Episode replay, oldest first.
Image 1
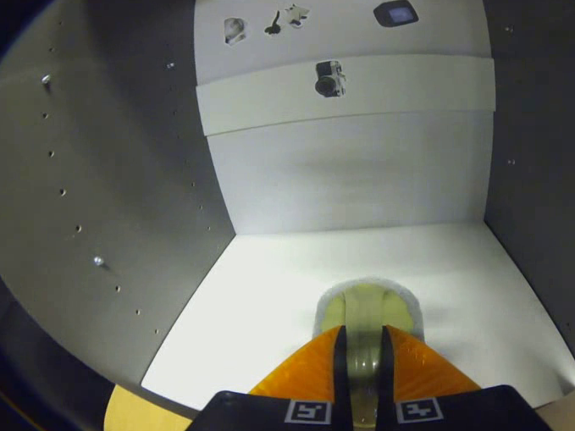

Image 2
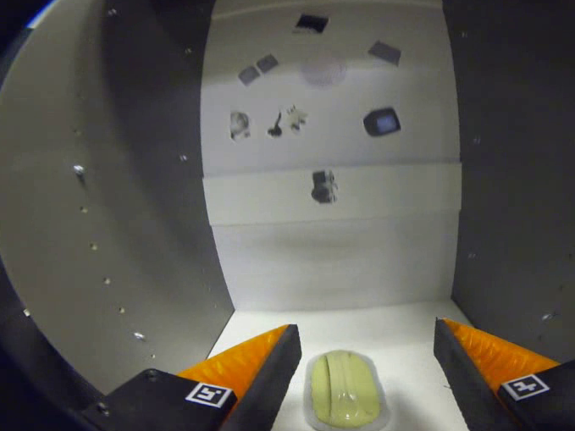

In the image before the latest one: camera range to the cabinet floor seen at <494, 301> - 17.8 centimeters
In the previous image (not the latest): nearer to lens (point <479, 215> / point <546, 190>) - point <546, 190>
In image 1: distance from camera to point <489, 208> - 27.5 centimeters
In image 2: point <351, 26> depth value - 28.6 centimeters
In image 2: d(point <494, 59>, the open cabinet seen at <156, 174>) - 37.9 centimeters
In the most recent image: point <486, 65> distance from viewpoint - 19.3 centimeters
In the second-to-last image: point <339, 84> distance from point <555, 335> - 34.7 centimeters
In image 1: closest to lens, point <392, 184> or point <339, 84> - point <339, 84>
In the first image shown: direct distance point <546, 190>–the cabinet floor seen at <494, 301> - 12.0 centimeters
